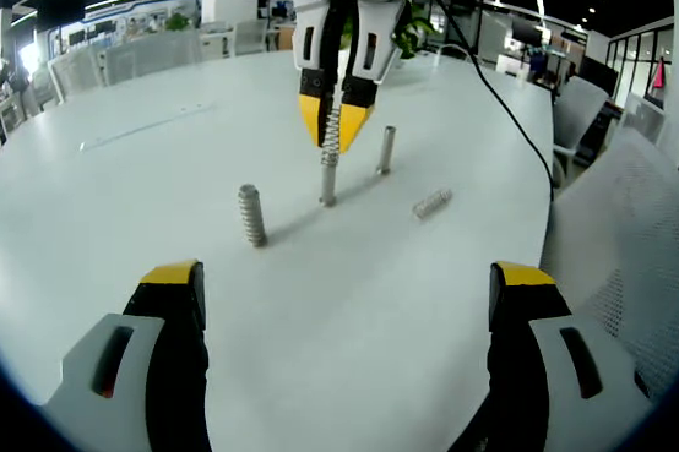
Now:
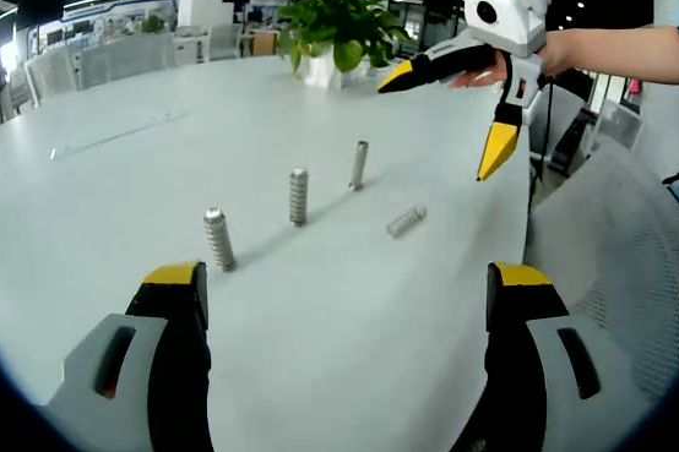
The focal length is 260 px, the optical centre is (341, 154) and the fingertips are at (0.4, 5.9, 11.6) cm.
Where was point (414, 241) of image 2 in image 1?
[438, 225]
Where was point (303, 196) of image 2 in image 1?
[332, 178]
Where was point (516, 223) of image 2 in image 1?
[538, 210]
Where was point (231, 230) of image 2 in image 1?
[263, 208]
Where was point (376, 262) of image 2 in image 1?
[401, 243]
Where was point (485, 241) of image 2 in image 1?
[509, 226]
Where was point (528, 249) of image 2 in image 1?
[549, 237]
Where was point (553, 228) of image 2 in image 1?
[573, 218]
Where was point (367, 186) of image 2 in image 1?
[394, 170]
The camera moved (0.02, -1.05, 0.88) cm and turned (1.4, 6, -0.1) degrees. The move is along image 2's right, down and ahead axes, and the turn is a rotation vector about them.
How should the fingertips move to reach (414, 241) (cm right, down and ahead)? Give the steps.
Match in image 1: (438, 225)
Lens distortion: too large to triangulate
Estimated depth ≈ 23.2 cm
Right of the camera ≈ 6.9 cm
Down from the camera ≈ 8.4 cm
From the fingertips = (right, down, depth) - fingertips = (6.9, 8.4, 23.2) - (0.4, 5.9, 11.6) = (6.5, 2.5, 11.6) cm
Between the fingers? no
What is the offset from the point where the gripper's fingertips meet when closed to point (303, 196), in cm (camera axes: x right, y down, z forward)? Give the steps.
Match in image 1: (332, 178)
Lens distortion: too large to triangulate
Estimated depth ≈ 22.1 cm
Right of the camera = (x - centre x) * depth / focal length = (303 - 341) * 22.1 / 260 = -3.2 cm
Down from the camera = (y - centre y) * depth / focal length = (196 - 154) * 22.1 / 260 = 3.6 cm
From the fingertips = (right, down, depth) - fingertips = (-3.2, 3.6, 22.1) - (0.4, 5.9, 11.6) = (-3.6, -2.3, 10.5) cm
Between the fingers? no
